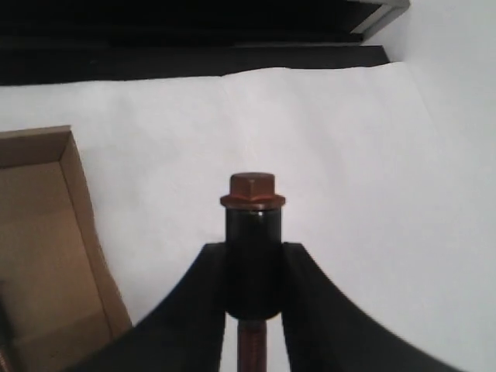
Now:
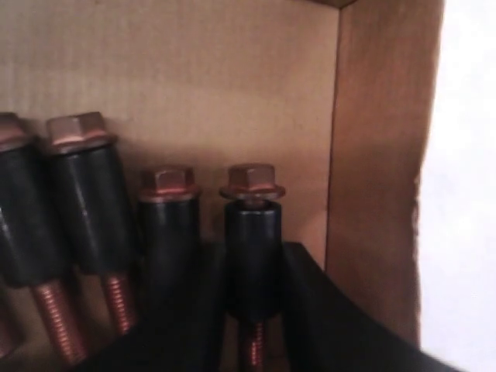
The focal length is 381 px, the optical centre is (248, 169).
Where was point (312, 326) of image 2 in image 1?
on the gripper
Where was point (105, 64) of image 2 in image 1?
out of view
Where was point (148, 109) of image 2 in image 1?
out of view
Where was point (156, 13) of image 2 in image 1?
out of view
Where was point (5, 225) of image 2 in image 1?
out of view
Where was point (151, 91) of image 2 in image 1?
out of view
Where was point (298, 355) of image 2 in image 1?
on the gripper
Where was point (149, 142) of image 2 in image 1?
out of view
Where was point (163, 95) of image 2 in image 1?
out of view
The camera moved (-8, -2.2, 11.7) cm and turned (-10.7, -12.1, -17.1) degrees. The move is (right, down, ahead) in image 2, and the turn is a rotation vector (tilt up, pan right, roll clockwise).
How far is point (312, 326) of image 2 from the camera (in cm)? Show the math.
Same point in image 1: it moves with the camera, so can't triangulate
Estimated depth ≈ 7.3 cm
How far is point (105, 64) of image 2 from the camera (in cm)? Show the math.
Same point in image 1: out of view, so can't triangulate
Estimated depth ≈ 12.0 cm
